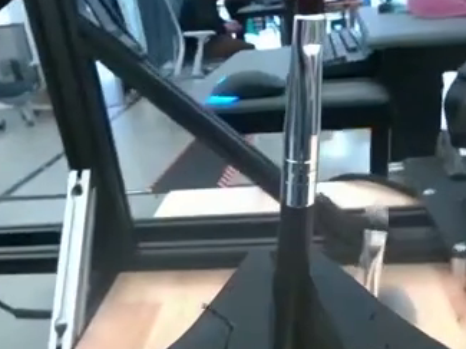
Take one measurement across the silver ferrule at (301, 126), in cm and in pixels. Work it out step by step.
True size ≈ 3.6 cm
Edges: (297, 206), (309, 14)
Size in the image = √((309 - 297)² + (206 - 14)²) = 192 px
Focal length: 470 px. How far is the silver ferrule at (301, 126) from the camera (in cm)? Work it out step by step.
Distance from the camera = focal length × true size / size in the image = 470 × 3.6 / 192 = 8.8 cm
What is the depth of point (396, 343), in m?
0.06
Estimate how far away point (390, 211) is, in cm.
45.6
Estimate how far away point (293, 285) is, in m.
0.09
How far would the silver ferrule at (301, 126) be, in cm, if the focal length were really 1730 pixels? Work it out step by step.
Distance from the camera = focal length × true size / size in the image = 1730 × 3.6 / 192 = 32.4 cm
